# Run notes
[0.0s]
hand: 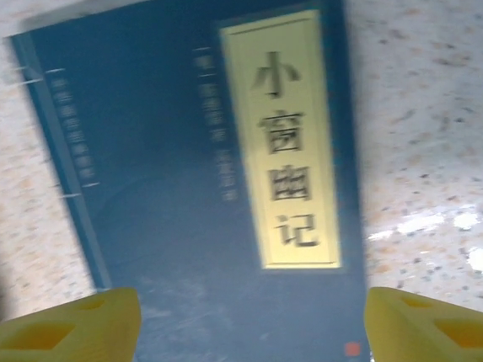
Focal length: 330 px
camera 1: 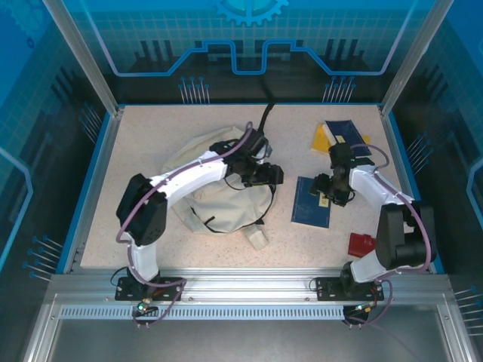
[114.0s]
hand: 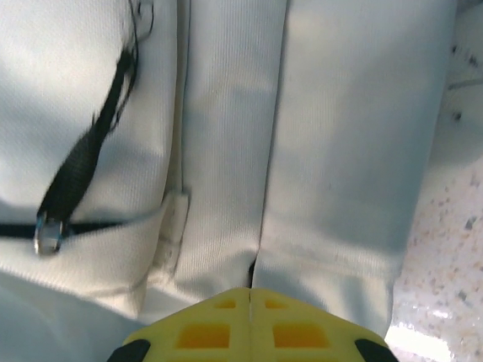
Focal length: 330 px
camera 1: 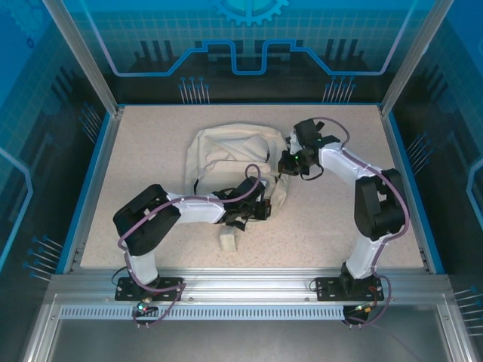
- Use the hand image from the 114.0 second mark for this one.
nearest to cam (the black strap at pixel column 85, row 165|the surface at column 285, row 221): The black strap at pixel column 85, row 165.
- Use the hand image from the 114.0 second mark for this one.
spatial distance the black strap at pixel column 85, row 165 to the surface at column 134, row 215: 2.2 centimeters.
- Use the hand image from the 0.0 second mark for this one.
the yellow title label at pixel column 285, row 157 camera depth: 11.7 centimeters.
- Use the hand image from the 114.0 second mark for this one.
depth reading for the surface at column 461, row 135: 12.8 centimeters.
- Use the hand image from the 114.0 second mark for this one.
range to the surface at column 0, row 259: 10.0 centimeters.
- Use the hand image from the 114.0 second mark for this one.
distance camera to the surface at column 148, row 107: 10.8 centimeters.
